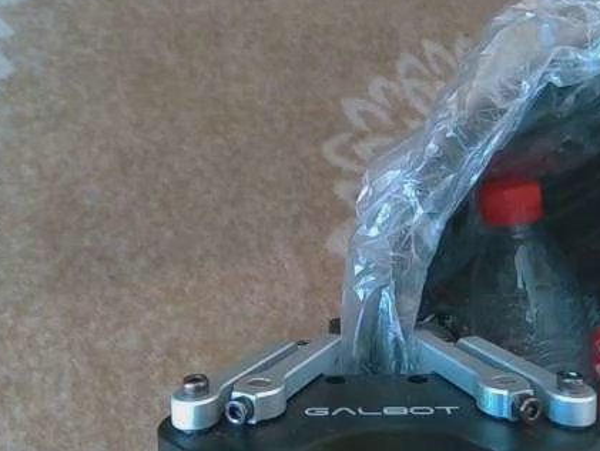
Out of pixel (131,314) and pixel (312,364), closest to the camera is pixel (312,364).
The range from the camera to pixel (415,63) is 61.6 cm.
A straight line from pixel (200,116) to pixel (211,169) would be 5.8 cm long.
The camera sees pixel (307,274) at a depth of 50.3 cm.
From the lens, pixel (211,169) is about 52.4 cm away.
Measured from the camera, pixel (200,116) is 54.3 cm away.
